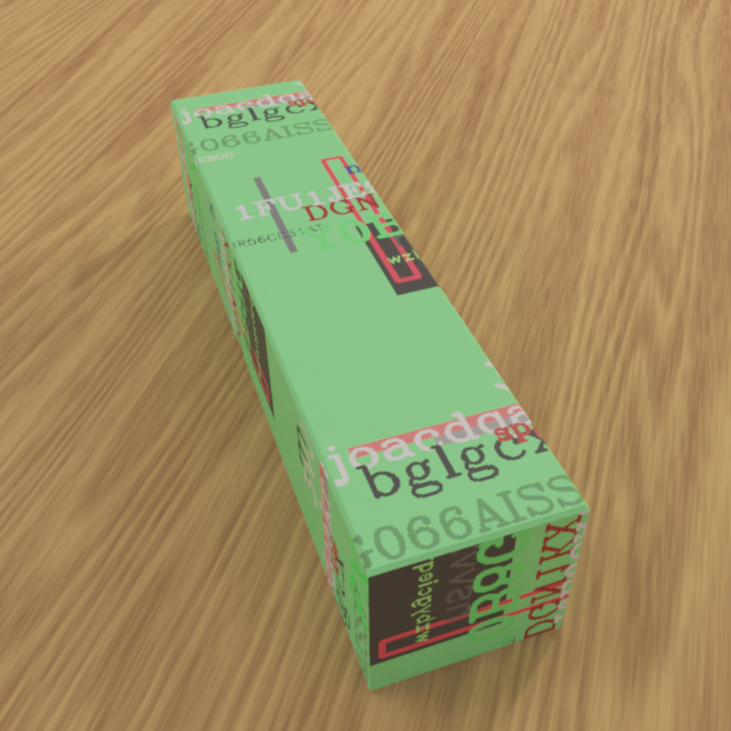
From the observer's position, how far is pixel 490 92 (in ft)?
1.18

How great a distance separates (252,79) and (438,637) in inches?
10.66

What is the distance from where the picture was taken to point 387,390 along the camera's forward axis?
7.05 inches

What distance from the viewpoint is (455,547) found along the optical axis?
15.2cm

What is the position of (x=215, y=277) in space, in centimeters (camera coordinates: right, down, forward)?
(-4.4, -2.6, 26.7)

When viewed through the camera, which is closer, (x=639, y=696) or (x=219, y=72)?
(x=639, y=696)

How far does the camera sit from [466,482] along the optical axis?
16.1 centimetres

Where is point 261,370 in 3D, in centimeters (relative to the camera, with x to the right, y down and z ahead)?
(-2.5, 0.1, 21.6)

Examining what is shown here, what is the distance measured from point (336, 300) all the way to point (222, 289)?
66 mm

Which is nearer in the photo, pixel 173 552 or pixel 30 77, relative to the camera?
pixel 173 552

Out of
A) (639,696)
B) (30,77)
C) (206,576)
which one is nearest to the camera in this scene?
(639,696)

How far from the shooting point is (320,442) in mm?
169

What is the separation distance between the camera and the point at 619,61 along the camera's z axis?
15.00 inches

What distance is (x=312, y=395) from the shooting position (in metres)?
0.18

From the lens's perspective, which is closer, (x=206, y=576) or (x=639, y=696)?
(x=639, y=696)

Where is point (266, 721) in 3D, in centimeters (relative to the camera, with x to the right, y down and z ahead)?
(-1.9, 6.7, 17.0)

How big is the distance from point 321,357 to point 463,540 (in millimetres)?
53

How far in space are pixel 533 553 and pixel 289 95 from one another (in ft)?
0.56

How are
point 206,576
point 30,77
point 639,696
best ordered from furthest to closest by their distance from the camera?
point 30,77 > point 206,576 > point 639,696

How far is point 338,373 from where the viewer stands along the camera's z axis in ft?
0.60

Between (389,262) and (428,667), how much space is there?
9.0 cm

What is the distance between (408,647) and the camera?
0.549ft

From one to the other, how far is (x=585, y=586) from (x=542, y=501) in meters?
0.04
